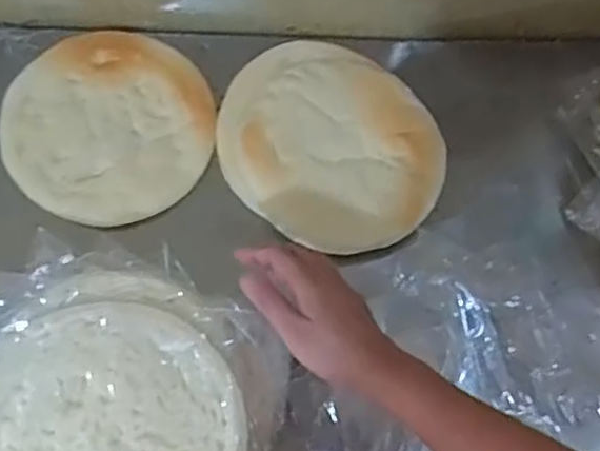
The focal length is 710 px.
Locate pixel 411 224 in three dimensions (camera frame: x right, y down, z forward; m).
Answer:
(0.105, -0.001, 0.671)

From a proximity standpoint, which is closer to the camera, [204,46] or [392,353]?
[392,353]

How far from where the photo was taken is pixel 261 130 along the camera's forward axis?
26.98 inches

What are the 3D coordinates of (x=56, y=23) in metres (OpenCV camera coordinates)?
(-0.259, -0.214, 0.758)

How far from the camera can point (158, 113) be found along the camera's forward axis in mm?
702

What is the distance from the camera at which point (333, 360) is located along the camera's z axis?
46.7cm

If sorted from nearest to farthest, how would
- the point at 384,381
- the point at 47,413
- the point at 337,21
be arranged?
the point at 384,381 < the point at 47,413 < the point at 337,21

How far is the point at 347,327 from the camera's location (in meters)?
0.477

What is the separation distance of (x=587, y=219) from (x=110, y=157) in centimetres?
45.7

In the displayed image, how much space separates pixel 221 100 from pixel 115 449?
0.359 m

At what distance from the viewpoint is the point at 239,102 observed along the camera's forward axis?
702 millimetres

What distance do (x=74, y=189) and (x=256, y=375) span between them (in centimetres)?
25.8

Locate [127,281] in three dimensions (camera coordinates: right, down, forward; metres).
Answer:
(-0.134, 0.044, 0.556)

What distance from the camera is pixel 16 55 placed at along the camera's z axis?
0.724m

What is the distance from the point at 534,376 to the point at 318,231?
23.2cm

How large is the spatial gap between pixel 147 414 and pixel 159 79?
34.5 cm

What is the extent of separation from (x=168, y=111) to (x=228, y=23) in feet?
0.428

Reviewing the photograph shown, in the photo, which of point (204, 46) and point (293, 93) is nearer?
point (293, 93)

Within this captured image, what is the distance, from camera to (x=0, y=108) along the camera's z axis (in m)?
0.693

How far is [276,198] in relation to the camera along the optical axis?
0.666 metres

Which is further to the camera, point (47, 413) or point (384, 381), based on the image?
point (47, 413)

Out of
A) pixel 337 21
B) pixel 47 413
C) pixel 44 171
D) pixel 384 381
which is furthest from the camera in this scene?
pixel 337 21

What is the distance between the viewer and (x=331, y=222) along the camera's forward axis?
672 mm
